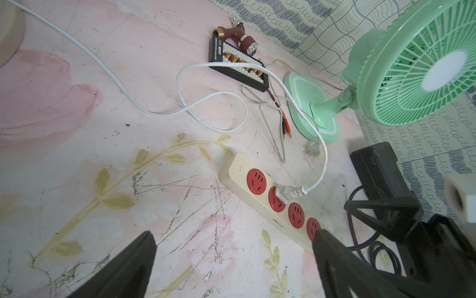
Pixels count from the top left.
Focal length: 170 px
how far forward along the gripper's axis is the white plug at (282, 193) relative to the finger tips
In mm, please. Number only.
137
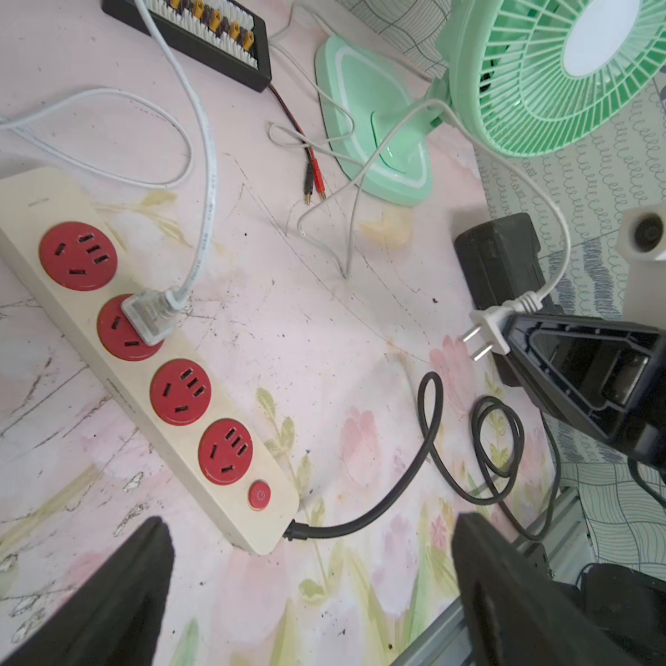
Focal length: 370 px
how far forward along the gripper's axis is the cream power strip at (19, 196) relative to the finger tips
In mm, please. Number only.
140
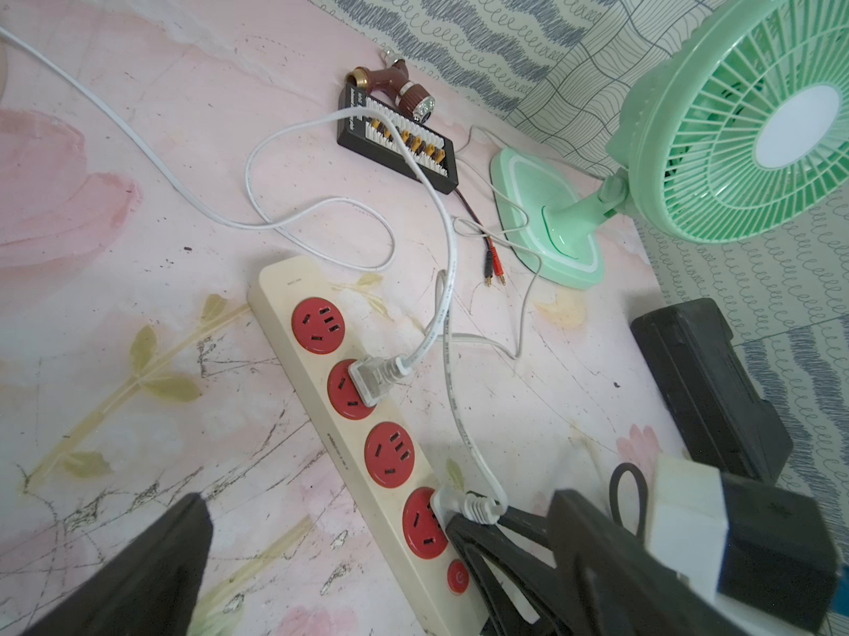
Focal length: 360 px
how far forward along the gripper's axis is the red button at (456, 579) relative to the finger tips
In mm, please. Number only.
64
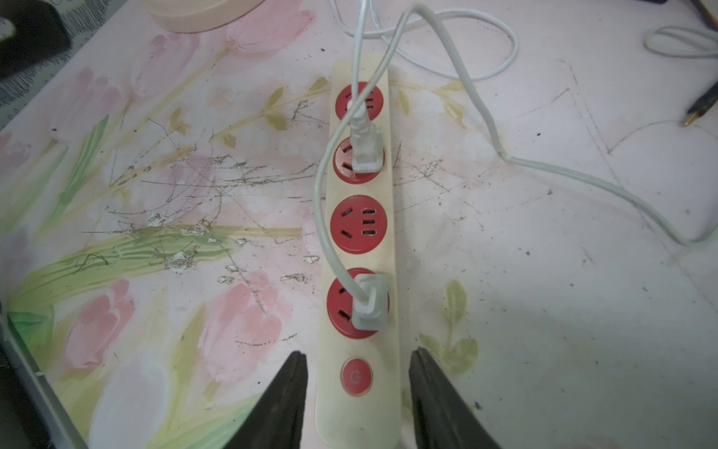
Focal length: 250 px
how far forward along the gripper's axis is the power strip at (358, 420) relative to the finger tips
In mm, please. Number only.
11
